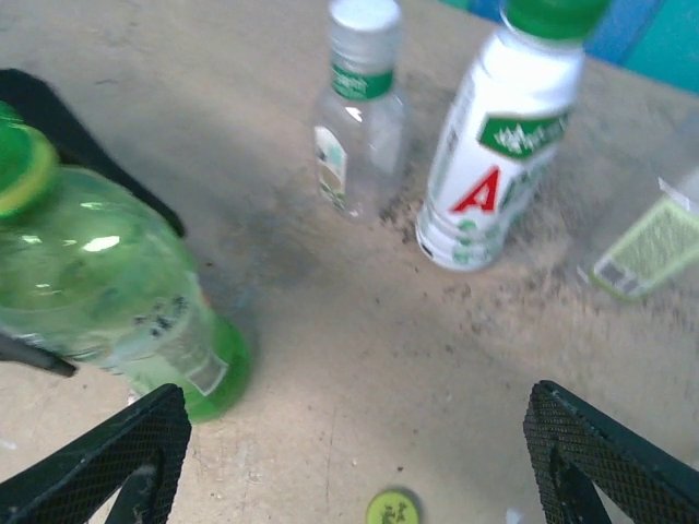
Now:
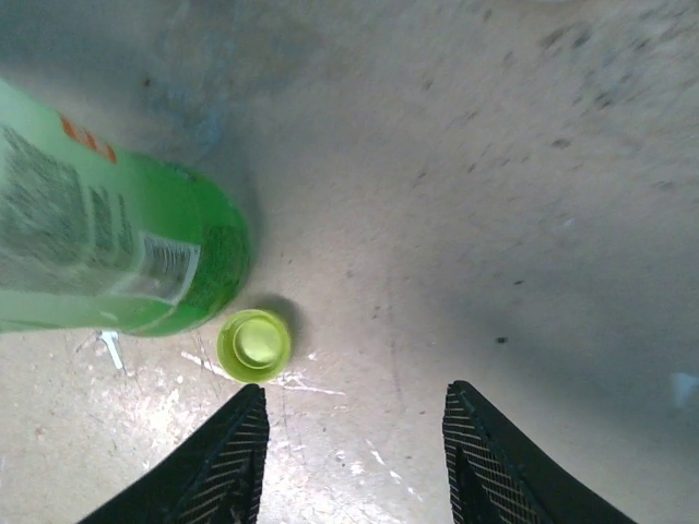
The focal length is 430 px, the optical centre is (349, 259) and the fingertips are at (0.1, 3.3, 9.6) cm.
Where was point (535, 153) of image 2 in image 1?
[434, 352]
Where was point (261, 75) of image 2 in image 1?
[280, 275]
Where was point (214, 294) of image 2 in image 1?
[224, 398]
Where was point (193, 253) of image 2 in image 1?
[223, 368]
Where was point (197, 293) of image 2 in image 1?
[216, 394]
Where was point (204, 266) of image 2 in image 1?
[226, 378]
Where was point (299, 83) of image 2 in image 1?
[302, 284]
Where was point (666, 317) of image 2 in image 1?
[504, 469]
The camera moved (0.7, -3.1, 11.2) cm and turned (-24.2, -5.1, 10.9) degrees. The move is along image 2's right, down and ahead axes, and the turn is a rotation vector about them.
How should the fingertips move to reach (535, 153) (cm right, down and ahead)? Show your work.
Same point in image 1: (434, 352)
Lens distortion: small
Corrected for the turn = (434, 352) rotated by (24.2, 5.1, -10.9) degrees = (475, 146)
Disparity in x = 475 - 535 = -60 px
Pixels from centre = 475 - 349 = 126 px
Depth = (focal length * move right - pixels from centre * move ahead) / disparity = (430 * 0.7 - 126 * 11.2) / (-60) = (301 - 1411.2) / (-60) = -1110.2 / (-60) = 18.5 cm
Right of the camera = (x - centre x) * depth / focal length = (535 - 349) * 18.5 / 430 = 8.0 cm
Down from the camera = (y - centre y) * depth / focal length = (153 - 259) * 18.5 / 430 = -4.6 cm
Offset = (right, down, depth) - fingertips = (8.0, -4.6, 18.5) - (0.1, 3.3, 9.6) = (7.9, -7.9, 8.9) cm
Is that point where the fingertips would close? no
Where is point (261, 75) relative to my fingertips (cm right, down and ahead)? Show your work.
Same point in image 1: (280, 275)
Lens distortion: small
Corrected for the turn = (280, 275) rotated by (24.2, 5.1, -10.9) degrees = (302, 97)
Disparity in x = 302 - 261 = 41 px
Pixels from centre = 302 - 349 = -47 px
Depth = (focal length * move right - pixels from centre * move ahead) / disparity = (430 * 0.7 - (-47) * 11.2) / 41 = (301 - (-526.4)) / 41 = 827.4 / 41 = 20.2 cm
Right of the camera = (x - centre x) * depth / focal length = (261 - 349) * 20.2 / 430 = -4.1 cm
Down from the camera = (y - centre y) * depth / focal length = (75 - 259) * 20.2 / 430 = -8.6 cm
Offset = (right, down, depth) - fingertips = (-4.1, -8.6, 20.2) - (0.1, 3.3, 9.6) = (-4.2, -11.9, 10.6) cm
Is that point where the fingertips would close? no
